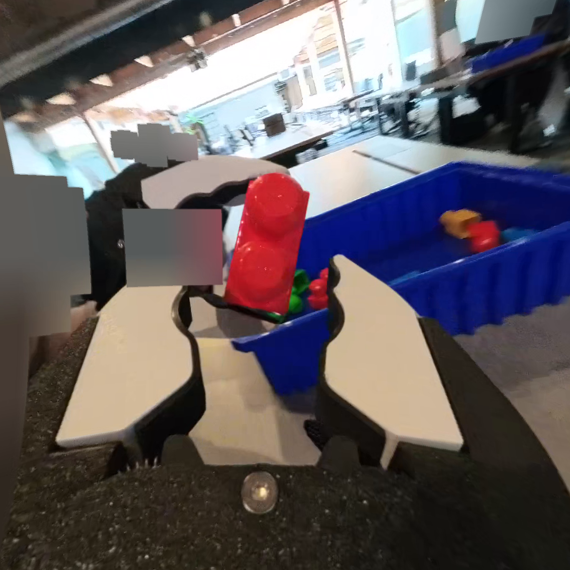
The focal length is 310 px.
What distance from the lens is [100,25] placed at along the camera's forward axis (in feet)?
11.78

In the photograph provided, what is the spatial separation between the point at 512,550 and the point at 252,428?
31.6cm

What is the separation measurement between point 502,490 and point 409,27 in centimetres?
678.1

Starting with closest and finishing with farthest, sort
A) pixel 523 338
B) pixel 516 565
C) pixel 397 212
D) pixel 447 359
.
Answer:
pixel 516 565
pixel 447 359
pixel 523 338
pixel 397 212

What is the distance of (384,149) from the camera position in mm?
1291

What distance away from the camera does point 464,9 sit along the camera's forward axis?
5106mm

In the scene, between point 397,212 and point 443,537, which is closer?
point 443,537

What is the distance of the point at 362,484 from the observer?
0.05 m

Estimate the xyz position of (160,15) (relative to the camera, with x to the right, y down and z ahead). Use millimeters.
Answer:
(-1675, -3604, 3939)

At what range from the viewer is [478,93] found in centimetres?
295.8

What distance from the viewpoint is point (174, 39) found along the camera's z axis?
420.7cm

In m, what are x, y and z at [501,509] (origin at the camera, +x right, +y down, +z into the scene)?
(0.034, 0.036, 0.054)

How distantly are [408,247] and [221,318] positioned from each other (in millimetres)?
460

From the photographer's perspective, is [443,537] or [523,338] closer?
[443,537]

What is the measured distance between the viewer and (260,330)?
0.16 meters

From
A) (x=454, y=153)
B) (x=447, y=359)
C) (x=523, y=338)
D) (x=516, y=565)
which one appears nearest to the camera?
(x=516, y=565)

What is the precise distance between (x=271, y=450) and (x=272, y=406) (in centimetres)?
5.1

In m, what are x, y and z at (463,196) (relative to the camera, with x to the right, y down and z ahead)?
(0.293, -0.147, 0.539)

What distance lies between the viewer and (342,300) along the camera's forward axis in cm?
9.9

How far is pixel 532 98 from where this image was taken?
272.5 centimetres

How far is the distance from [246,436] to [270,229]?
0.27 m

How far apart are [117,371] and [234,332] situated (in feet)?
0.30

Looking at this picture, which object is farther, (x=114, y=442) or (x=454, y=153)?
(x=454, y=153)
